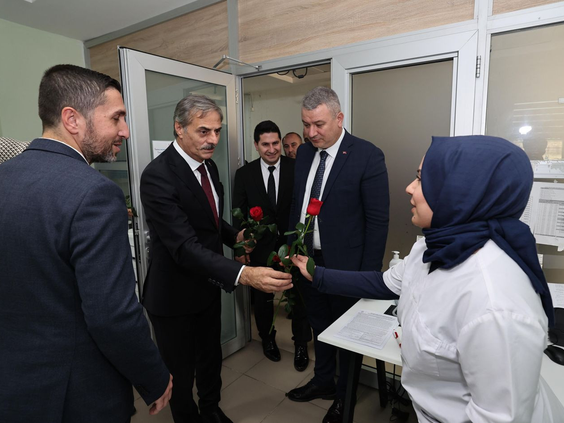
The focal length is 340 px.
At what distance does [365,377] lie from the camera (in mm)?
2301

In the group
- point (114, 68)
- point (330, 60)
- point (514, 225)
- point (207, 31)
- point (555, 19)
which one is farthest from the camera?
point (114, 68)

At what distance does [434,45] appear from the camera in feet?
6.20

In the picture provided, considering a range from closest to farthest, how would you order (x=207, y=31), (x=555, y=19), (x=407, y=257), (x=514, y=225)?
1. (x=514, y=225)
2. (x=407, y=257)
3. (x=555, y=19)
4. (x=207, y=31)

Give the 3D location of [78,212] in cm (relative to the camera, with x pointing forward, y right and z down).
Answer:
(84, -50, 0)

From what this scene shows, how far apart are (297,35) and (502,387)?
7.50 ft

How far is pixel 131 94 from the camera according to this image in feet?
6.38

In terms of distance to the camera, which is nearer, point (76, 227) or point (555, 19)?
point (76, 227)

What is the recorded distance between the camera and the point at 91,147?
1021mm

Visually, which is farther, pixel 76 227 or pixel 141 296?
pixel 141 296

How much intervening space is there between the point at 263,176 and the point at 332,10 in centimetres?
120

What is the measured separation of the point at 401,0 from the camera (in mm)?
1959

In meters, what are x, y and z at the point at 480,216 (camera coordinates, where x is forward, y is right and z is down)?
(0.80, 0.46, 0.01)

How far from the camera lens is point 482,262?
80 cm

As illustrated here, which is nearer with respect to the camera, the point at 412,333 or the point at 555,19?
the point at 412,333

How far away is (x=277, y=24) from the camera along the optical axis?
2.41 m

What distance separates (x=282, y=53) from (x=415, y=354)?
2.17 meters

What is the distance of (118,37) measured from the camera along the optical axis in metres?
3.26

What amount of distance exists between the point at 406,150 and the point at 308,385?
1.61m

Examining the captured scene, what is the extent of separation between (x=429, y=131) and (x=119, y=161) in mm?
2462

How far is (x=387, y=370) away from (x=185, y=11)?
10.2ft

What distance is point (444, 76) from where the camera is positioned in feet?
6.39

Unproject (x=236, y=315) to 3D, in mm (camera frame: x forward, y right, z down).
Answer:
(2779, -367, 846)
